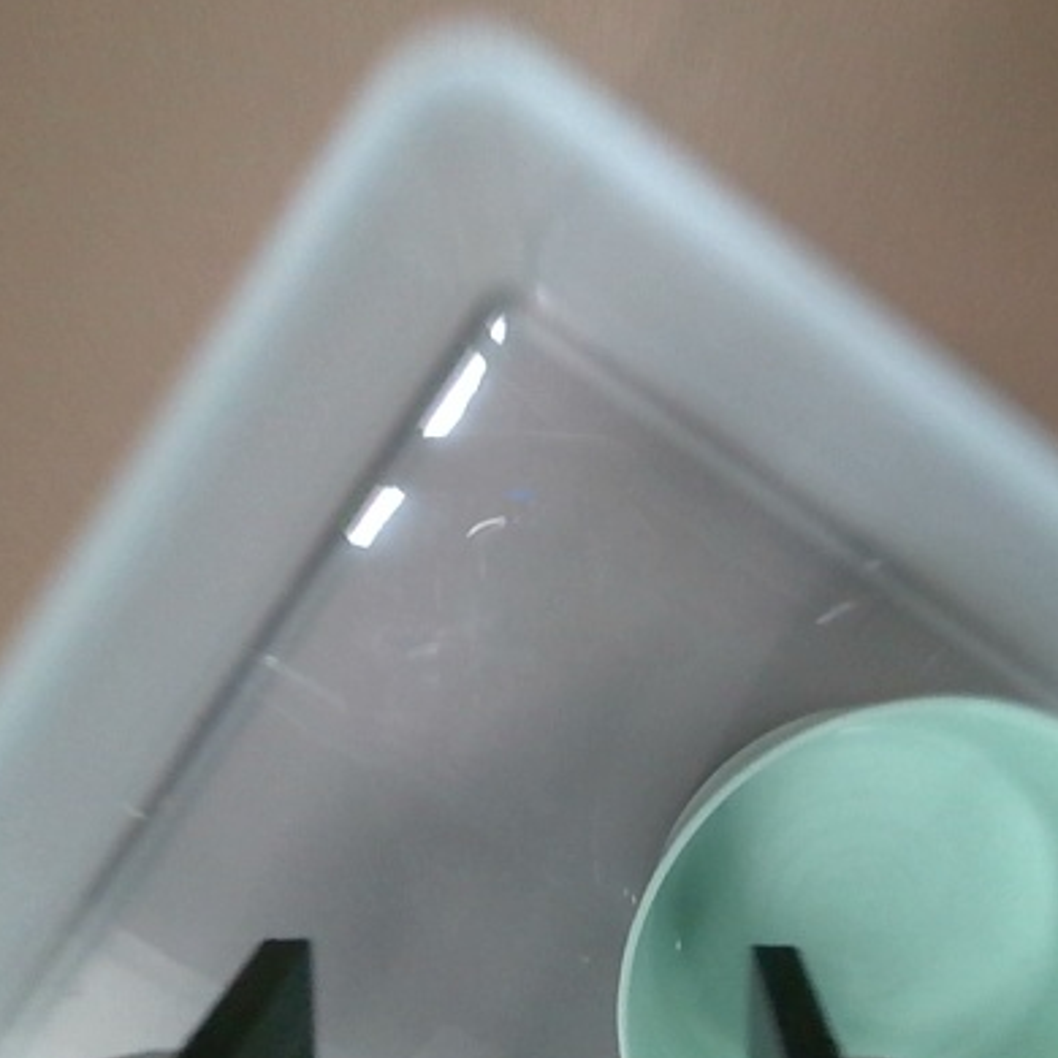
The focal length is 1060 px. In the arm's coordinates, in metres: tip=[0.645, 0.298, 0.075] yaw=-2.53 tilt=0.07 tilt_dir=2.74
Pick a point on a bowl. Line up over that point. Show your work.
Bowl: at (956, 931)
Going straight down, the gripper lands at: (540, 809)
Error right in the image ≈ 0.099 m
Error up in the image ≈ -0.034 m
Image right, in the arm's axes = (cos(yaw), sin(yaw)) = (cos(-2.53), sin(-2.53)) = (-0.819, -0.574)
Image up, in the arm's axes = (-sin(yaw), cos(yaw)) = (0.574, -0.819)
Move = error right * image right + error up * image up = 0.099 * (-0.819, -0.574) + (-0.034) * (0.574, -0.819) = (-0.101, -0.029) m
New position = tip + move = (0.645, 0.298) + (-0.101, -0.029) = (0.544, 0.269) m
Length of the move = sqrt((-0.101)^2 + (-0.029)^2) = 0.105 m
Already lined up (within 0.02 m)? 0.105 >= 0.02, so no
